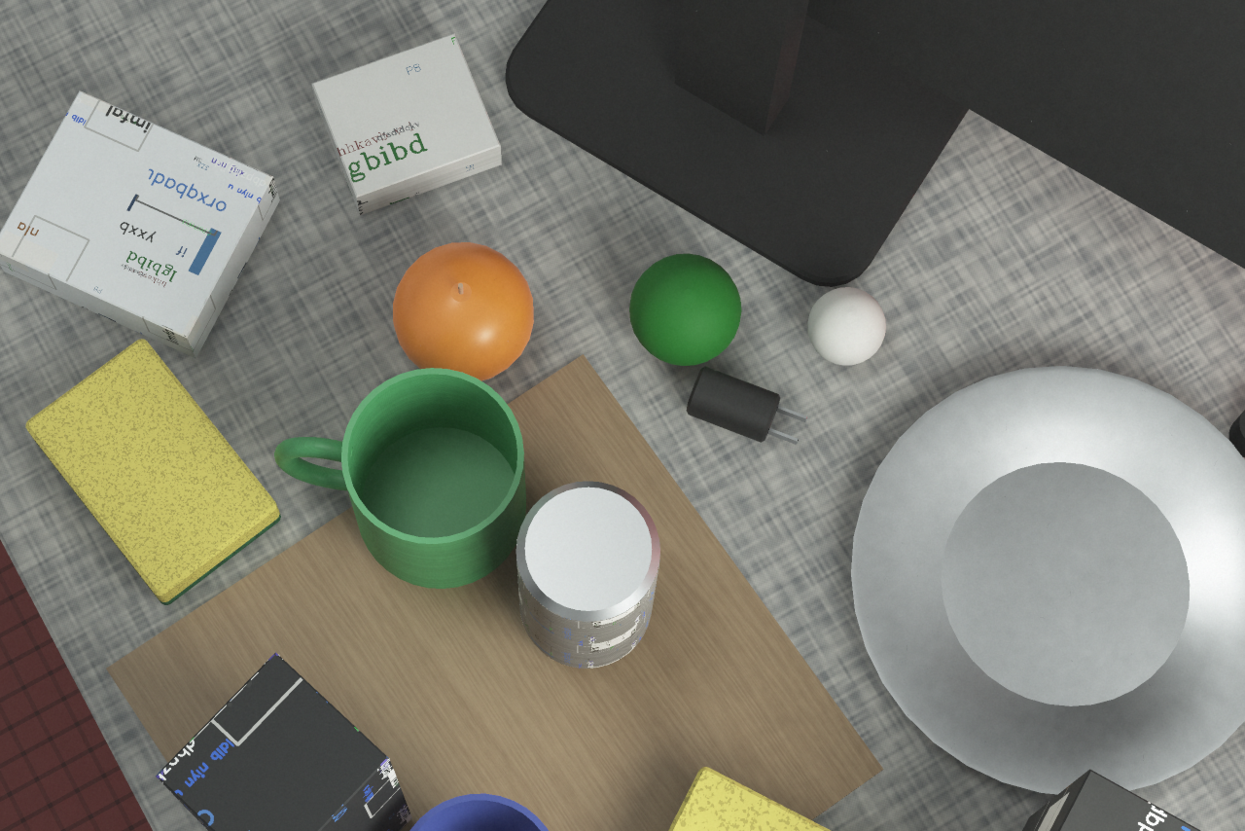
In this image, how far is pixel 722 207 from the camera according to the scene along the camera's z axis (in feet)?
4.577

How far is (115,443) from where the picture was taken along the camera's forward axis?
52.62 inches

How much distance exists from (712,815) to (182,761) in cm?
27.7

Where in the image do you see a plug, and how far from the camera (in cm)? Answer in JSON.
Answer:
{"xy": [737, 406], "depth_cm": 134.8}

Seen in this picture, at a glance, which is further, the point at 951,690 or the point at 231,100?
the point at 231,100

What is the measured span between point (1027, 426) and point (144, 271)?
17.84 inches

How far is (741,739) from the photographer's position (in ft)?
4.352

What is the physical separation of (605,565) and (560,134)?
0.939 ft

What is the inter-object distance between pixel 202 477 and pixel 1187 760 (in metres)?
0.503

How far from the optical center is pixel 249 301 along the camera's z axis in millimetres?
1386

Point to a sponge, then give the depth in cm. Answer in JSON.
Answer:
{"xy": [154, 471], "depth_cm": 133.3}

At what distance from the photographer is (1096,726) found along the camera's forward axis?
4.350 feet

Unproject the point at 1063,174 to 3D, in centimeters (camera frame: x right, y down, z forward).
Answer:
(23.2, -12.7, 141.5)

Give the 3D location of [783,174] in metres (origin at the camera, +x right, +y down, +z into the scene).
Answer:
(0.084, -0.125, 1.401)

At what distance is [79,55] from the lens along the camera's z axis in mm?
1421

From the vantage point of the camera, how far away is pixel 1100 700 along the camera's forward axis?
133.4 centimetres

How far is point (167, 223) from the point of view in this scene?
135.8 cm

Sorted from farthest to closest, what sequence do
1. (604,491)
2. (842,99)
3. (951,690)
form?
(842,99) > (951,690) > (604,491)
